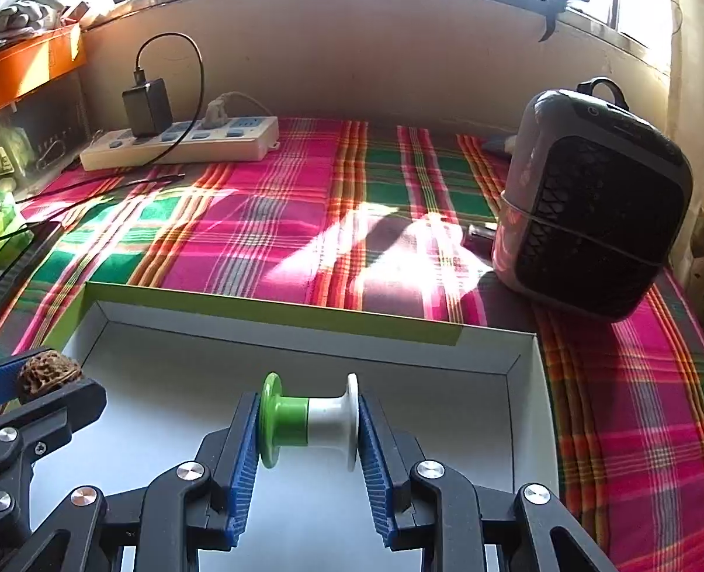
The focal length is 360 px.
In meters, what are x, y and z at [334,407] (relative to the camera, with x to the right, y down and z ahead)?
(-0.005, 0.038, 0.107)

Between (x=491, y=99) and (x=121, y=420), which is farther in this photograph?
(x=491, y=99)

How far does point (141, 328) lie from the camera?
18.4 centimetres

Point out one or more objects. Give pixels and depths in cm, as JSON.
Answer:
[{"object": "box floor", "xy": [454, 422], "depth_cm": 15.7}]

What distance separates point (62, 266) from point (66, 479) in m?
0.184

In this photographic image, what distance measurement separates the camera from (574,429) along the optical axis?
156mm

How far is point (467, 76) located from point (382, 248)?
1.055 feet

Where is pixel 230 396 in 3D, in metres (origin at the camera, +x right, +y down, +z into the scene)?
(-0.058, 0.053, 0.160)

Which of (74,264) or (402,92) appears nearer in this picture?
(74,264)

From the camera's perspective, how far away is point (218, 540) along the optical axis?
0.058m

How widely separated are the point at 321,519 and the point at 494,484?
0.257ft

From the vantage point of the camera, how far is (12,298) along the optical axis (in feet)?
0.640

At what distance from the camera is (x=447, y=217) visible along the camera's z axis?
0.281 metres

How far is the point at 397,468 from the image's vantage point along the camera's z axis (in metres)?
0.078

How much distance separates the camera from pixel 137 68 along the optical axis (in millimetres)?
306

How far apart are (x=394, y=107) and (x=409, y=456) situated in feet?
1.495

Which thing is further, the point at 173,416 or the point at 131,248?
the point at 131,248

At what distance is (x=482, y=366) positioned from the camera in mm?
169
